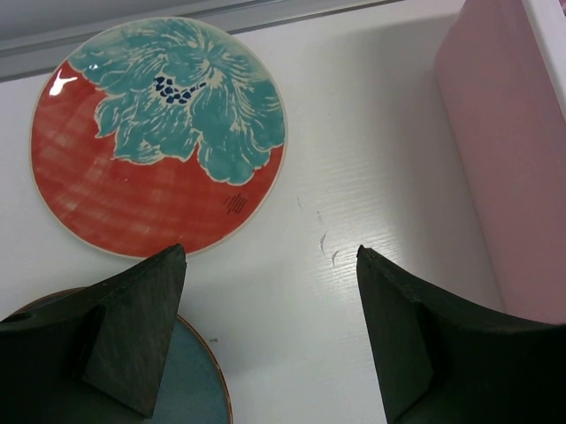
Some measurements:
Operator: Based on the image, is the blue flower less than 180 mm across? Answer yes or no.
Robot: Yes
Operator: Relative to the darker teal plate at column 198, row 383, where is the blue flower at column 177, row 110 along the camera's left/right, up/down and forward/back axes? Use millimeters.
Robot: 30 mm left / 224 mm up / 44 mm forward
